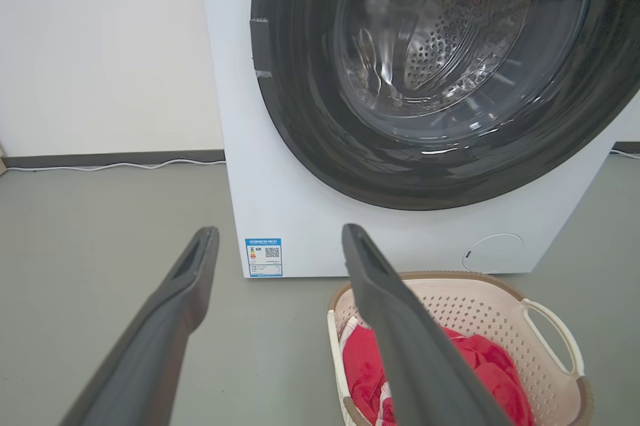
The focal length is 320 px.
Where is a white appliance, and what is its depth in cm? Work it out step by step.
Pixel: (428, 90)
Opposite edges: (221, 123), (626, 123)
Span in the image = 626 − 221 = 405 px
Actual span ≈ 57.9 cm
Distance from the camera = focal length × actual span / span in the image = 320 × 57.9 / 405 = 45.7 cm
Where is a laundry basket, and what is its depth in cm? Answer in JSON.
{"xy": [476, 306], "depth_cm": 49.4}
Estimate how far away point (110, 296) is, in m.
0.605
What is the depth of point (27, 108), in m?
0.895
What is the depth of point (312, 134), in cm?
42.7
